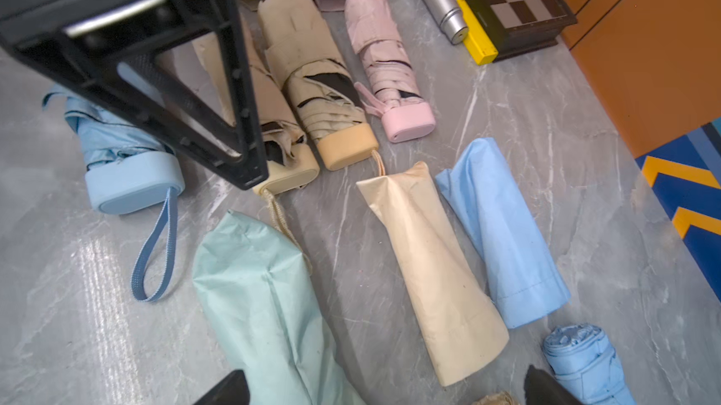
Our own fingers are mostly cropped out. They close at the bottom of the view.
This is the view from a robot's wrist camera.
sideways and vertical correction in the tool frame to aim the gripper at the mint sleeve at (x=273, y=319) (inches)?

In the gripper's frame, pointing the fingers straight at the mint sleeve at (x=273, y=319) calls for a shift of 2.9 in to the left and 1.6 in down.

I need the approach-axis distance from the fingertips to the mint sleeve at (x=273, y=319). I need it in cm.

Ignoring sideways offset, the mint sleeve at (x=273, y=319) is ahead of the fingertips along the tool axis by 7.1 cm.

